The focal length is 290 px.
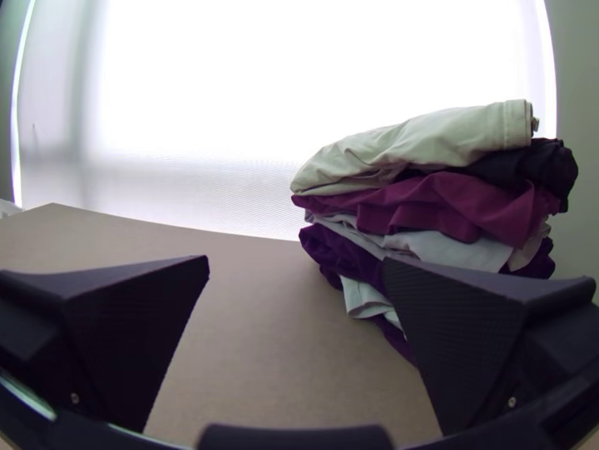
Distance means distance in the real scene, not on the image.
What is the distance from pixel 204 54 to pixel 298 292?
57.3 centimetres

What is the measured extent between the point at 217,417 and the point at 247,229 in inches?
20.29

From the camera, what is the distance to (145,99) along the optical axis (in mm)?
616

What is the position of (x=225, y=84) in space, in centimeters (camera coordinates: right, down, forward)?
(-17.1, -31.9, 58.6)

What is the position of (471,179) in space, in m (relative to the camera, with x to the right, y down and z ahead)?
(0.148, -0.035, 0.212)

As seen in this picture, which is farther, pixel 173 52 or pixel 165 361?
pixel 173 52

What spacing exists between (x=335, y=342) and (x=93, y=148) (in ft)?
2.75

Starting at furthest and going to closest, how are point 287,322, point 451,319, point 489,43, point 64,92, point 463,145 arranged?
point 64,92
point 489,43
point 287,322
point 463,145
point 451,319

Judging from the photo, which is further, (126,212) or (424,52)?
(126,212)

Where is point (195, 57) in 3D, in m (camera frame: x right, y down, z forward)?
(-0.255, -0.399, 0.571)

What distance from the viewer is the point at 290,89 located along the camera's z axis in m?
0.58

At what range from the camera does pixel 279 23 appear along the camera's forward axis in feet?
1.74

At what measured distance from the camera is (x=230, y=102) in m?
0.60

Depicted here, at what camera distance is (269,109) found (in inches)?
23.45

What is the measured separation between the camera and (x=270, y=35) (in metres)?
0.54

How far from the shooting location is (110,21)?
55.1cm

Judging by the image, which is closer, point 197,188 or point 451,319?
point 451,319

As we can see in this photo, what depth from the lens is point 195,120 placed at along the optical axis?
61.9 centimetres

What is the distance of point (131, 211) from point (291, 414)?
722 mm

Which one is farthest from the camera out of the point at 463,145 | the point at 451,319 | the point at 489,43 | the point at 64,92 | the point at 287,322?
the point at 64,92

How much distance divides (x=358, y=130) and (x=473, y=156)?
16.14 inches

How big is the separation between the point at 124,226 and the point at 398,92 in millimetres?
701

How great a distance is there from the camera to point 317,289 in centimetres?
40.4
